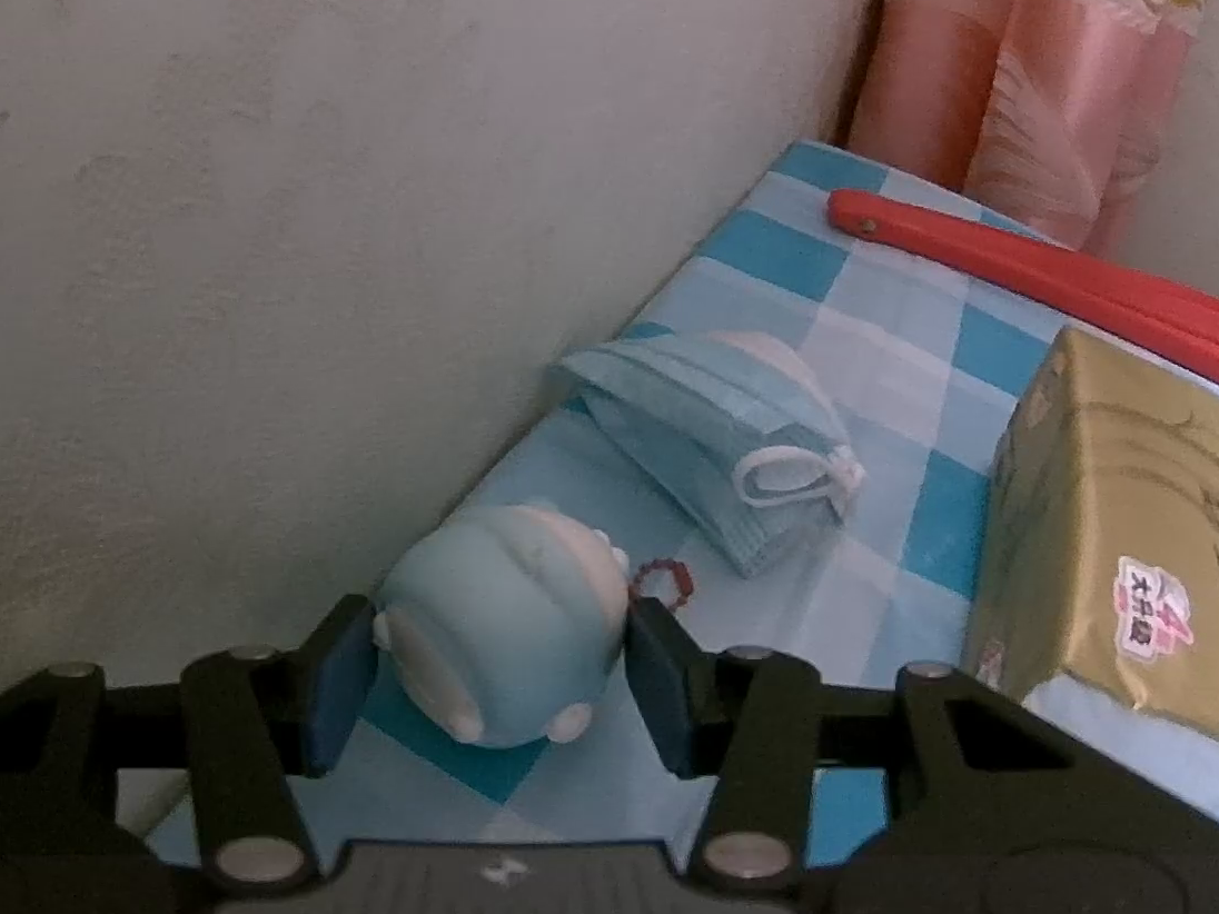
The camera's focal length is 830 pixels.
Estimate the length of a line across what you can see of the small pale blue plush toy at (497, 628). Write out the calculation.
Actual size: about 4.5 cm
Endpoints: (478, 745), (518, 505)
Size in the image = sqrt((518 - 478)^2 + (745 - 505)^2) = 243 px
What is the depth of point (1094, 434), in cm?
16.5
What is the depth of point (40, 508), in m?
0.098
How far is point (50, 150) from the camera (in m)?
0.078
